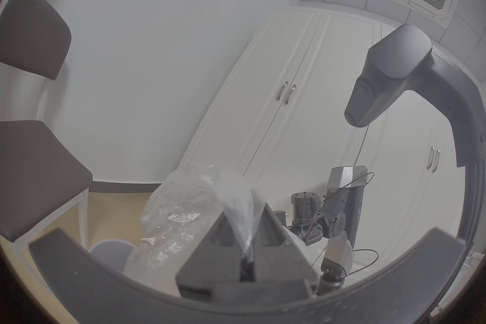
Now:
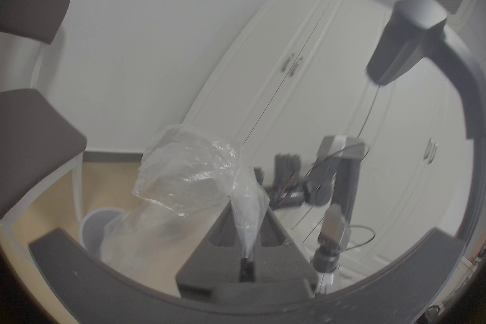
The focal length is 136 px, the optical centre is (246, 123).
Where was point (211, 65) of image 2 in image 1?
[210, 95]
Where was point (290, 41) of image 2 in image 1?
[282, 68]
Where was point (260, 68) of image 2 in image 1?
[256, 98]
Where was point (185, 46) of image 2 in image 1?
[184, 80]
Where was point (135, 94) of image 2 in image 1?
[138, 128]
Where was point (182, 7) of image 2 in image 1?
[178, 43]
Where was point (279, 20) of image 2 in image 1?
[270, 49]
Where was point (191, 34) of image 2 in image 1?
[189, 69]
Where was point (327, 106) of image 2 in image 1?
[323, 130]
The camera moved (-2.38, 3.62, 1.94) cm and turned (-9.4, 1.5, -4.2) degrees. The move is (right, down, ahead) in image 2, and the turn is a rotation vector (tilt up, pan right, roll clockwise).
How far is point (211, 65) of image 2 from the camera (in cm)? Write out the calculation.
Same point in image 1: (210, 95)
Lens distortion: small
Corrected for the turn = (210, 95) rotated by (9.4, -1.5, 4.2) degrees = (207, 67)
Shift in x = 207 - 211 = -4 px, too small to triangulate
Estimated depth ≈ 98.9 cm
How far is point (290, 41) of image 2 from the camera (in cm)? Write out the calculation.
Same point in image 1: (282, 68)
Lens distortion: too large to triangulate
Estimated depth ≈ 61.8 cm
